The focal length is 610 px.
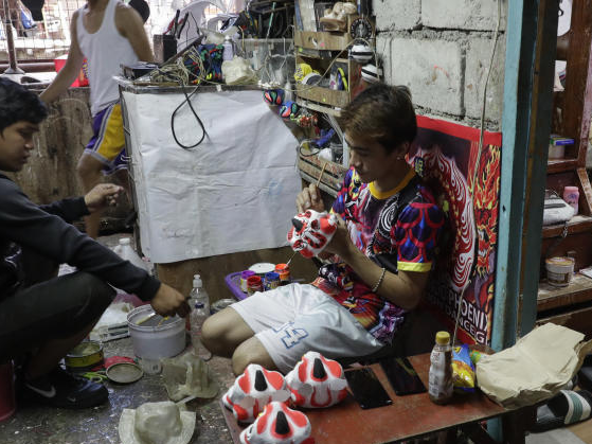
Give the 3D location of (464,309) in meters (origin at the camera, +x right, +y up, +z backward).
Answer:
(0.65, -0.34, -2.31)

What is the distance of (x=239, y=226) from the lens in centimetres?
386

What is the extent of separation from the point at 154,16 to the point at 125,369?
545cm

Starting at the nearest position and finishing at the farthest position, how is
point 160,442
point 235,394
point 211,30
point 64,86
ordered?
point 235,394, point 160,442, point 211,30, point 64,86

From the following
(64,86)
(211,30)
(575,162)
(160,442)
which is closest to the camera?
(160,442)

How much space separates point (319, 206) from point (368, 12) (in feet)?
3.09

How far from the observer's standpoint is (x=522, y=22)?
6.17 feet

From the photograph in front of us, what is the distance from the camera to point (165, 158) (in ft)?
12.0

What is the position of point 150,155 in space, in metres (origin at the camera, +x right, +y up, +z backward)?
(-0.82, 0.38, -3.64)

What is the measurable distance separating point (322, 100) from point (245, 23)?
1.15 meters

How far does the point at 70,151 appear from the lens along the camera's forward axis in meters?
5.67

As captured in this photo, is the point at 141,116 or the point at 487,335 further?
the point at 141,116

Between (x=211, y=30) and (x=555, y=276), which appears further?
(x=211, y=30)

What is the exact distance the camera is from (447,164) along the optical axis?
2.37m

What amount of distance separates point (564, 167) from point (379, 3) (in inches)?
52.5

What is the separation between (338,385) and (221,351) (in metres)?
0.99

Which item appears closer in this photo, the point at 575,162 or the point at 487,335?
the point at 487,335

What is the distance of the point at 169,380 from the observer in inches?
121

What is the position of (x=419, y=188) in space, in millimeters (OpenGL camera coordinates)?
(475, 130, -2316)

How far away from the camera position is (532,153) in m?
1.98

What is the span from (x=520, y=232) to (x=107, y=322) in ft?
8.75

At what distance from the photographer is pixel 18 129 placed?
2.67 m

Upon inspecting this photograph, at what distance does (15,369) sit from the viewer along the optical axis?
308 centimetres
